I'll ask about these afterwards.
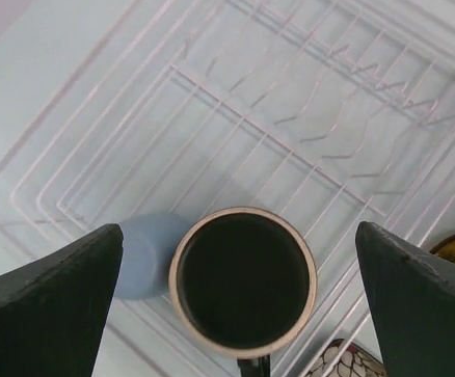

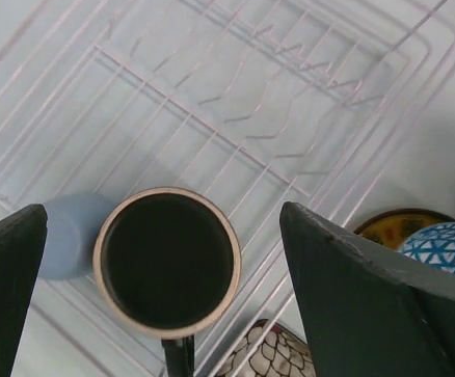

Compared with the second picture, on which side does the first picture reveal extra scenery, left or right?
Left.
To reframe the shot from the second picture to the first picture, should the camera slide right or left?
Left.
